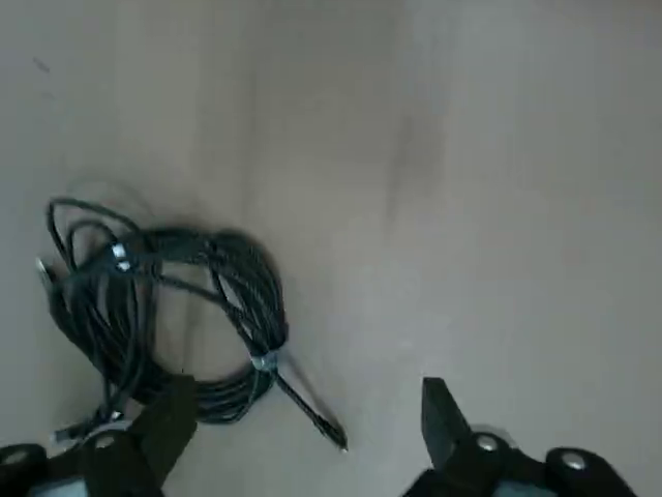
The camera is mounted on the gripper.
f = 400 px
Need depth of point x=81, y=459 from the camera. 9.2 centimetres.
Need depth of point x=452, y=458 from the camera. 9.3 centimetres.
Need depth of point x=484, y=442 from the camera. 9.6 centimetres.
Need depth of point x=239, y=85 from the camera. 24.5 centimetres.
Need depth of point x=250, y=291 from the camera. 26.5 centimetres.
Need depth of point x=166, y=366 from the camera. 29.2 centimetres.
